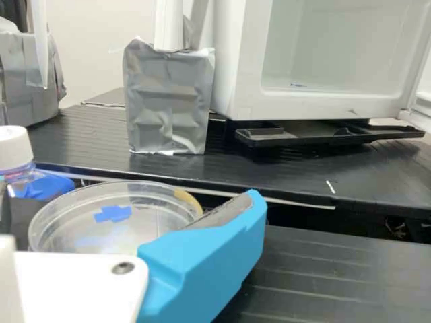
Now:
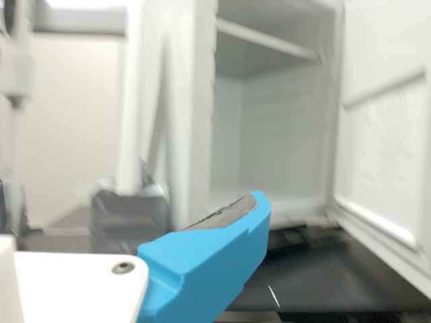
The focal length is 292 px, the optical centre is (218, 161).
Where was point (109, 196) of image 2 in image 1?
[145, 52]
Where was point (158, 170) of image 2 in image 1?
[203, 36]
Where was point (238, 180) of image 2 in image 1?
[290, 70]
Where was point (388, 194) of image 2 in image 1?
out of view
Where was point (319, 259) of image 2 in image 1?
[383, 159]
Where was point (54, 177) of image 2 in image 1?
[92, 58]
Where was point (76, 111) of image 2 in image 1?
out of view
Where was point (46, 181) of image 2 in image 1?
[85, 61]
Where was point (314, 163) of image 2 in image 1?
[397, 47]
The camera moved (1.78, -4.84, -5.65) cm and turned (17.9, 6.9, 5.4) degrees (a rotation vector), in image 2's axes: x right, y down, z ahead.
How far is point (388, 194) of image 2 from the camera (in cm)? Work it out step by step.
Match in image 1: out of view, so can't triangulate
Depth by eye ≈ 35.9 cm
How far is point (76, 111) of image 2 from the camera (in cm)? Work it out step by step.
Match in image 1: out of view, so can't triangulate
Depth by eye ≈ 110.3 cm
